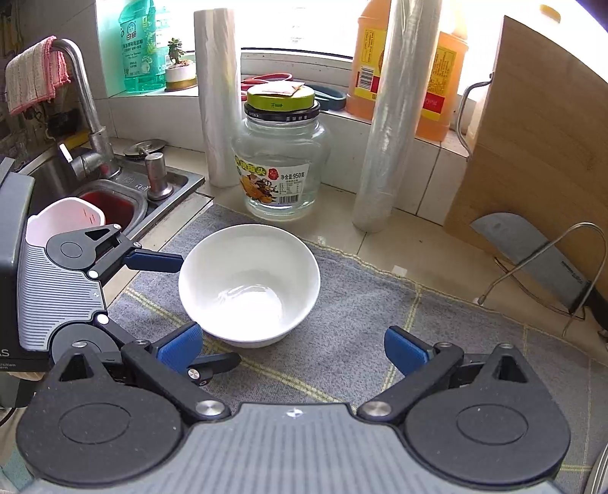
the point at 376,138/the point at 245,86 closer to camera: point at 376,138
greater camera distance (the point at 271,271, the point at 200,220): point at 200,220
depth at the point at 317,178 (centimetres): 31.7
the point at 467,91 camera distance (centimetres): 19.6
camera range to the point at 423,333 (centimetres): 24.6
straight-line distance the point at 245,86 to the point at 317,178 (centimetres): 21.6
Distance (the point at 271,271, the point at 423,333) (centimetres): 15.7
